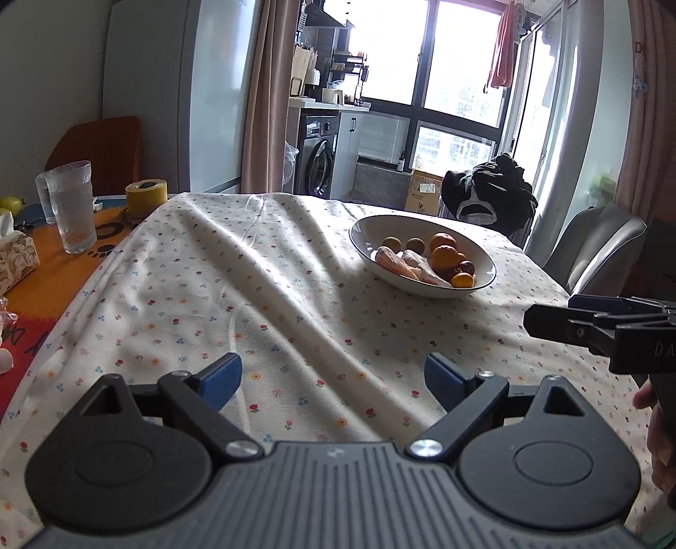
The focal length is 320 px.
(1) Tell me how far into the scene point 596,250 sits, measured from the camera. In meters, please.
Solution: It's 0.91 meters away.
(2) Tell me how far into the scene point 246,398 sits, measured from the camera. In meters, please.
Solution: It's 0.22 meters away.
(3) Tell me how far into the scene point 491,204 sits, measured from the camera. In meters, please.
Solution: It's 1.20 meters away.
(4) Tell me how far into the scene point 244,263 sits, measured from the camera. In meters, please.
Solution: It's 0.36 meters away.
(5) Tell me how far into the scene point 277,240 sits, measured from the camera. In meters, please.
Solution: It's 0.45 meters away.
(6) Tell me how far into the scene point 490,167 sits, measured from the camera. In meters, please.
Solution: It's 1.24 meters away.
